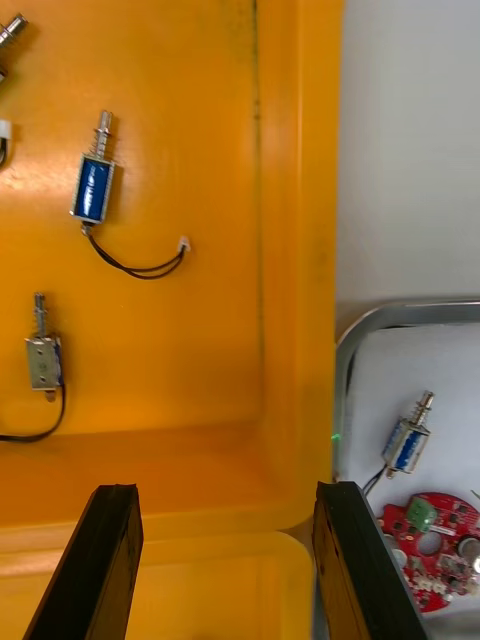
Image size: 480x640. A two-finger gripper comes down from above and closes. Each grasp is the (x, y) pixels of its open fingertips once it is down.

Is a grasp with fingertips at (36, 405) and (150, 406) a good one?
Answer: No

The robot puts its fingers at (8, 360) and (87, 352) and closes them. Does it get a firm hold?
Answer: Yes

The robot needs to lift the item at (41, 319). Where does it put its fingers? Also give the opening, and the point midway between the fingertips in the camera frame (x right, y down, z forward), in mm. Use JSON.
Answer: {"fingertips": [[12, 350], [82, 348]], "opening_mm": 38, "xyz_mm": [-102, 22, 217]}

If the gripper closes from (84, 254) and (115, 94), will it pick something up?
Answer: No

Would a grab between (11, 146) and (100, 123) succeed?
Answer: No

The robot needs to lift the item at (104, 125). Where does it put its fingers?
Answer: [[63, 159], [139, 179]]

